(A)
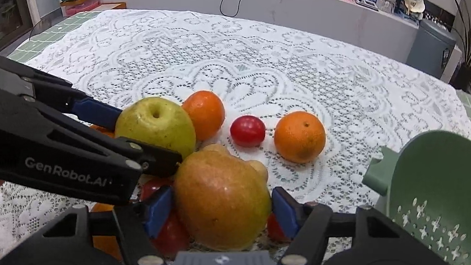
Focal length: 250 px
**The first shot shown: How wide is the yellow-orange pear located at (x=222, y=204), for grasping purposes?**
2.2 inches

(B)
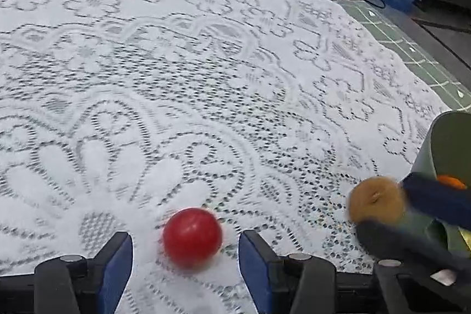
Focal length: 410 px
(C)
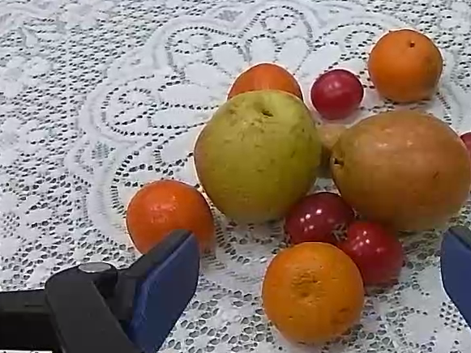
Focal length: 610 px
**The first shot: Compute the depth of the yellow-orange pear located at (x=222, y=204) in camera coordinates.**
4.6 inches

